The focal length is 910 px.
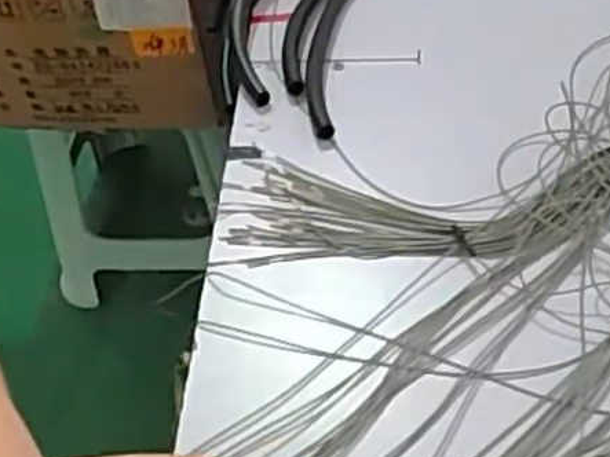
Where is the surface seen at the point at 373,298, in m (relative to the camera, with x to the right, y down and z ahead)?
(0.044, 0.043, 0.568)

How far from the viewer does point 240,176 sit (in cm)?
64.3

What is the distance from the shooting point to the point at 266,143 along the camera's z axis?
0.664 metres

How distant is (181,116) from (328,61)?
0.423 meters

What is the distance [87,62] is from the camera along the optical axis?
1.027m

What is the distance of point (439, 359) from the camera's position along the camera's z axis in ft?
1.764

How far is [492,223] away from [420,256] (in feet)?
0.171

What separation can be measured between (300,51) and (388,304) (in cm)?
23.7

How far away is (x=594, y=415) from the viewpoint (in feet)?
1.647

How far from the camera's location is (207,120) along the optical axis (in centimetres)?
109.5

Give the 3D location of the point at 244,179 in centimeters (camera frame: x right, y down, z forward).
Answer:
(-4.1, -3.5, 64.0)

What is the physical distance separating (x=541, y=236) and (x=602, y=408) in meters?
0.119

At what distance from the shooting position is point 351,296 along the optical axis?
572 millimetres

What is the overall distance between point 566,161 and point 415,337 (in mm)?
166

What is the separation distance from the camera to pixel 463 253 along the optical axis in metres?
0.576

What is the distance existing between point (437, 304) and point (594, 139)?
0.166 meters

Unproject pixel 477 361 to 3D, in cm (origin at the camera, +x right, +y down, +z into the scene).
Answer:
(10.1, 7.8, 53.3)

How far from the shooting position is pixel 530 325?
0.541 m
